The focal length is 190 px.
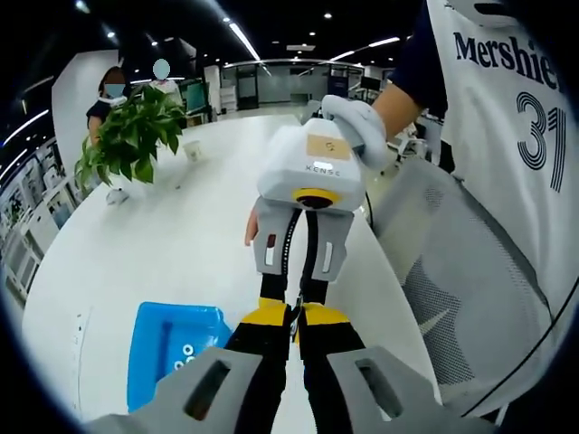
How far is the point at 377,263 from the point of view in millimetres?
289

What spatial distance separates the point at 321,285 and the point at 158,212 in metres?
0.461

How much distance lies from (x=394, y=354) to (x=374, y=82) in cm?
526.4

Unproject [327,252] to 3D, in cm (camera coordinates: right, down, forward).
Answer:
(3.0, 2.9, 15.9)

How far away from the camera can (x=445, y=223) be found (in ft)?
0.736

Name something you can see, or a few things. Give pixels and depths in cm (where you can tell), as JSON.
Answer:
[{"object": "potted plant", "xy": [127, 136]}, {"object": "container", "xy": [154, 344], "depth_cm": 16.1}, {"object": "mesh chair", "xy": [470, 289]}]

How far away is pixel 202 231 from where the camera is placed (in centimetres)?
35.6

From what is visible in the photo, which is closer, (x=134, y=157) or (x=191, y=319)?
(x=191, y=319)

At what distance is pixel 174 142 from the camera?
1.497 feet

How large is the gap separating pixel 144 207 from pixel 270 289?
502mm

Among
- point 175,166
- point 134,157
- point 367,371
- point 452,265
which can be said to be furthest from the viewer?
point 175,166

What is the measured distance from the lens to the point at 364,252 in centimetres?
30.9

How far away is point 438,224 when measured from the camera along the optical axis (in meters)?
0.236

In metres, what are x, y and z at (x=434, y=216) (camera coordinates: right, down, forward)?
(0.228, -0.002, 0.244)

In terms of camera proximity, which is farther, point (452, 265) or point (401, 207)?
point (401, 207)

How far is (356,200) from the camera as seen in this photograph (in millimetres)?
118

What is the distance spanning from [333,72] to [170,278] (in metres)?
6.745

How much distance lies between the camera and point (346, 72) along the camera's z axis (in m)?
4.712
